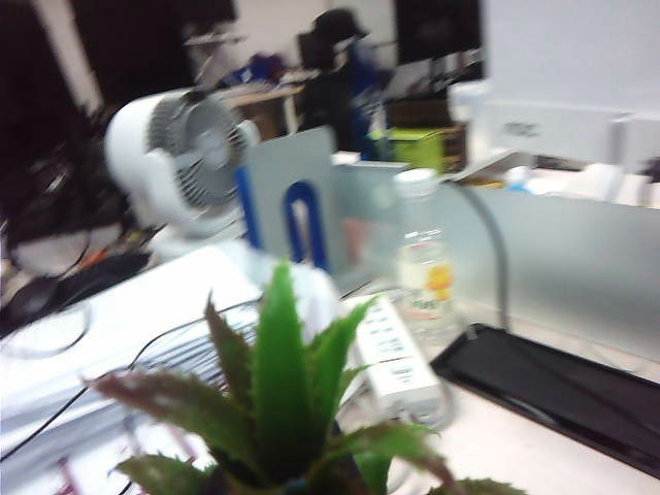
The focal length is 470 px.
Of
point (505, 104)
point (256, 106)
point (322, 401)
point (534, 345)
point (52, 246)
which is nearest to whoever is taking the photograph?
point (322, 401)

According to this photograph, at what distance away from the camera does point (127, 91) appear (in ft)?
4.488

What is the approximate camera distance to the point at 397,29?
3.849 m

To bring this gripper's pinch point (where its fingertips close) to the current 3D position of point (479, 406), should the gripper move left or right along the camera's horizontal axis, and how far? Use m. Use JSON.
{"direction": "right", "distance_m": 0.147}

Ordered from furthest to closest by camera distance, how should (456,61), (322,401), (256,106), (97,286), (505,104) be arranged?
(456,61) → (256,106) → (505,104) → (97,286) → (322,401)

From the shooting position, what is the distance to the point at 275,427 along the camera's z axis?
8.1cm

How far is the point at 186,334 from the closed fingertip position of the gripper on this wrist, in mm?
416

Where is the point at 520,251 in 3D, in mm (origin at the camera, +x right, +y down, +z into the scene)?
(212, 6, 542)

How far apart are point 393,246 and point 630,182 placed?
0.303 m

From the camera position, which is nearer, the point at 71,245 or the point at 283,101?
the point at 71,245

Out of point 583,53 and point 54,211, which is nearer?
point 583,53

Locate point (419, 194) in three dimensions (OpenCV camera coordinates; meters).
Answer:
(0.087, -0.054, 0.491)

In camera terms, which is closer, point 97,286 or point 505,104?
point 97,286

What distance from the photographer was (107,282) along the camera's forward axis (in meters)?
0.662

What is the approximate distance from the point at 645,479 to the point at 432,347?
231 mm

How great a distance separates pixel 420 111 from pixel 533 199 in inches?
15.10

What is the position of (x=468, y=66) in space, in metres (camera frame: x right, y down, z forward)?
(1.042, -1.410, 3.700)

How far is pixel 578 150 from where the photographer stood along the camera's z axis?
637 mm

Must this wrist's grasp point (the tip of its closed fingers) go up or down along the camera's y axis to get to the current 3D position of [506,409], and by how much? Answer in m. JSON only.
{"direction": "down", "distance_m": 0.118}

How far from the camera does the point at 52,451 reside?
415 mm

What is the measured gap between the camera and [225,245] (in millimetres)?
695

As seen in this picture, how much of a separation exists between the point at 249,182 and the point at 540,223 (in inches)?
13.59

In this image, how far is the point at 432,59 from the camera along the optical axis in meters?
3.820

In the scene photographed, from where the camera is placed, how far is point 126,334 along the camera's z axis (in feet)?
1.651

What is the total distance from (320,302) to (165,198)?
0.340 m

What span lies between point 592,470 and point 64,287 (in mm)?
658

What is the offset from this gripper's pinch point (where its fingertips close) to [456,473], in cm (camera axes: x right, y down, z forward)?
(10.8, 15.1, 29.4)
